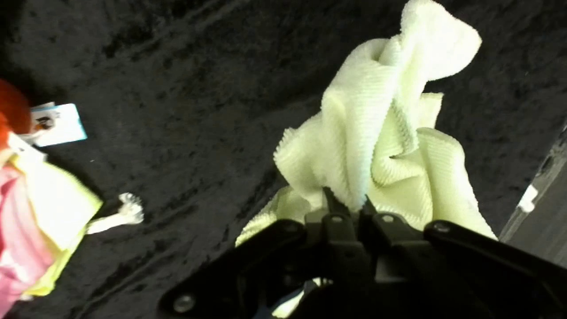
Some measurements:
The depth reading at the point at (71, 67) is 274 millimetres.
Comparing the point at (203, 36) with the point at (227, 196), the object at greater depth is the point at (227, 196).
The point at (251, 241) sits 112 millimetres from the camera.
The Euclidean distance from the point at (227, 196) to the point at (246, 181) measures 25 millimetres.
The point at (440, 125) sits 290 millimetres from the camera.
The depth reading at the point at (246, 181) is 314 millimetres.
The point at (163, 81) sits 279 millimetres from the camera.
